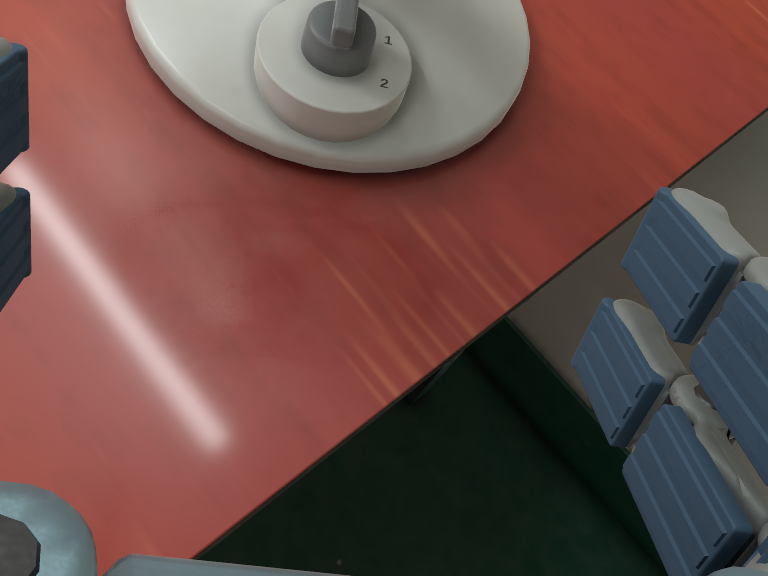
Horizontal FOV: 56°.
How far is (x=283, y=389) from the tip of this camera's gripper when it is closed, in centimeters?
14.7

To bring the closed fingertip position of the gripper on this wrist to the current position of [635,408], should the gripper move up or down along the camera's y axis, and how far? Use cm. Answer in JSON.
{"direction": "down", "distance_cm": 3.6}

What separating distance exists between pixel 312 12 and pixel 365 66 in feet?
0.103

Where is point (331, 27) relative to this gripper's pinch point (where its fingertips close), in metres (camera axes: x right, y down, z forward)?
(-0.014, -0.097, 0.157)

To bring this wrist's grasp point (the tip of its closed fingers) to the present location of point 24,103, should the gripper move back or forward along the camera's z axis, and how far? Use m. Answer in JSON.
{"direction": "back", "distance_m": 0.022}

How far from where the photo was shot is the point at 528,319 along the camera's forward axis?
102.1cm

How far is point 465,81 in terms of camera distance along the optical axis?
1.161ft

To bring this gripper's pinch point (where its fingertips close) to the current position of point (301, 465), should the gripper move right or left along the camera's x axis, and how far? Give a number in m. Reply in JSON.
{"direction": "left", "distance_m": 0.022}

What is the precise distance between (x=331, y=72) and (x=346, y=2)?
0.095 feet

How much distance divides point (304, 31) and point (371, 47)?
0.029 m

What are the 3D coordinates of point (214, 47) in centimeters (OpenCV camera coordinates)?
(-7.6, -10.8, 32.6)

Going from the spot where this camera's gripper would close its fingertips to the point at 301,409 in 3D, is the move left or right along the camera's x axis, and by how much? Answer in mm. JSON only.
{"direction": "left", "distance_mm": 23}

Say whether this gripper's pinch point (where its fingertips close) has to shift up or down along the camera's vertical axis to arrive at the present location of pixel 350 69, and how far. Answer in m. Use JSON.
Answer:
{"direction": "up", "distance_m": 0.081}

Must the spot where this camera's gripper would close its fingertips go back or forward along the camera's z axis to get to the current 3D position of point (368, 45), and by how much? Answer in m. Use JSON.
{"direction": "forward", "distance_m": 0.158}

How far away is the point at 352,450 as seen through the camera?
1.050 m

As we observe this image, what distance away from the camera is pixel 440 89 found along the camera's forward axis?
1.136ft

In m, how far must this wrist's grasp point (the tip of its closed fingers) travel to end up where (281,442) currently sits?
0.146

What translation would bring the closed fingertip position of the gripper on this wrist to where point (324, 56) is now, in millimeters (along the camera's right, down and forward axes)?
(-17, -85, 157)

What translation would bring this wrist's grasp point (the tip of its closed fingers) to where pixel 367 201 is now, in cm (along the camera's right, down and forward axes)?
(0.1, -2.7, 18.5)

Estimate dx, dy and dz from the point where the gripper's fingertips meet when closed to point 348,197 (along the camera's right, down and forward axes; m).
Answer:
(-0.008, -0.029, 0.183)
